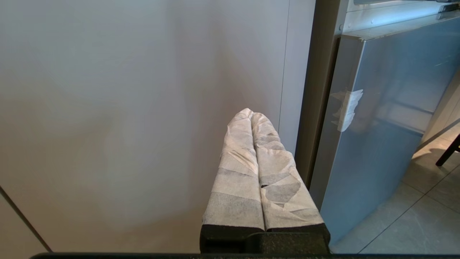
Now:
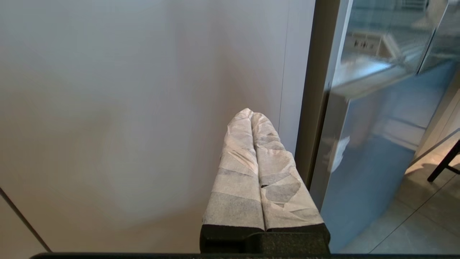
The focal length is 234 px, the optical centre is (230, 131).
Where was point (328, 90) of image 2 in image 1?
[339, 36]
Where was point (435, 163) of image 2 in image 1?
[443, 148]
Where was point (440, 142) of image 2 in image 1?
[447, 128]
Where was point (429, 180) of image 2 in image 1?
[437, 164]
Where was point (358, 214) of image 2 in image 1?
[366, 192]
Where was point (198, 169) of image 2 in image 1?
[191, 114]
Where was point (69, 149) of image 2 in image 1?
[25, 57]
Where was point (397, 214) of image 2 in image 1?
[405, 197]
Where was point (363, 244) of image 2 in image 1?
[370, 227]
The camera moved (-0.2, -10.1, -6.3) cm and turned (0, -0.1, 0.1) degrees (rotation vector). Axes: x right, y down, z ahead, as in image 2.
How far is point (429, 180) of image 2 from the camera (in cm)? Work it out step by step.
In image 1: (437, 164)
Lens distortion: small
Corrected for the turn = (437, 164) rotated by (0, 0.1, -0.1) degrees = (438, 164)
Parallax in y = 164 - 180 = -16 px
Pixels from centre = 164 - 131 = 33 px
Depth = (focal length * move down - pixels from centre * move ahead) / parallax = (234 * (-10.1) - 33 * (-6.3)) / (-16) = (-2363.4 - (-207.9)) / (-16) = -2155.5 / (-16) = 134.7 cm
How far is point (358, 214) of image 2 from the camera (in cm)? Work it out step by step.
In image 1: (366, 192)
Lens distortion: small
Corrected for the turn = (366, 192) rotated by (0, 0.1, -0.1) degrees = (367, 192)
Parallax in y = 192 - 214 = -22 px
Pixels from centre = 192 - 131 = 61 px
Depth = (focal length * move down - pixels from centre * move ahead) / parallax = (234 * (-10.1) - 61 * (-6.3)) / (-22) = (-2363.4 - (-384.3)) / (-22) = -1979.1 / (-22) = 90.0 cm
